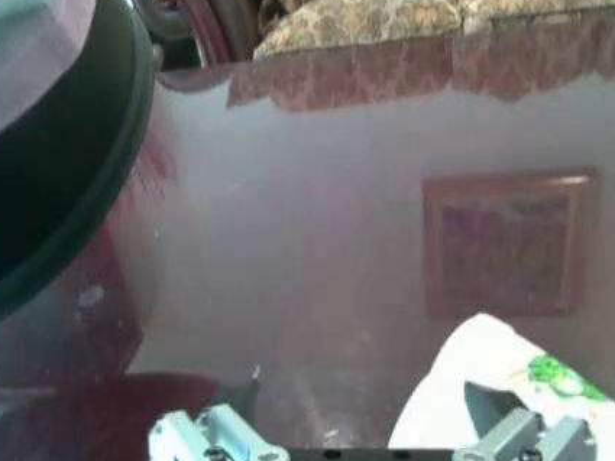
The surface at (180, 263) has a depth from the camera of 42.6 cm.
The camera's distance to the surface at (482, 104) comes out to 56.5 cm.
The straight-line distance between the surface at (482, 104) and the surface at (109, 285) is 44.1 cm.
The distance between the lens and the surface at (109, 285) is 42.0 cm.
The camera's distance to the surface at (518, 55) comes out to 66.6 cm.
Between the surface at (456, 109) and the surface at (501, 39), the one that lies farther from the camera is the surface at (501, 39).
